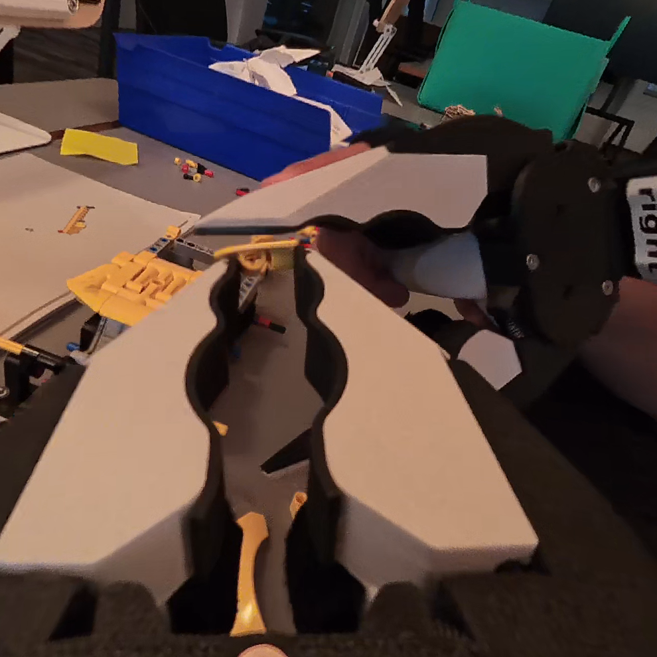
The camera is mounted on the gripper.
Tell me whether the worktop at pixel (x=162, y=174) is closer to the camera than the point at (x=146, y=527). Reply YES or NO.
NO.

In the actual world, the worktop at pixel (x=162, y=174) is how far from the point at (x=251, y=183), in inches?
4.0 inches.

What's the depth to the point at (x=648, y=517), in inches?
11.8 inches.

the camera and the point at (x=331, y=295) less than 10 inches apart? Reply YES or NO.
YES.

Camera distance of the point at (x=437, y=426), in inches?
3.3 inches.

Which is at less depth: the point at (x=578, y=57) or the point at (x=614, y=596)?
The point at (x=614, y=596).

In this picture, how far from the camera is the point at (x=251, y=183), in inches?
23.6 inches.

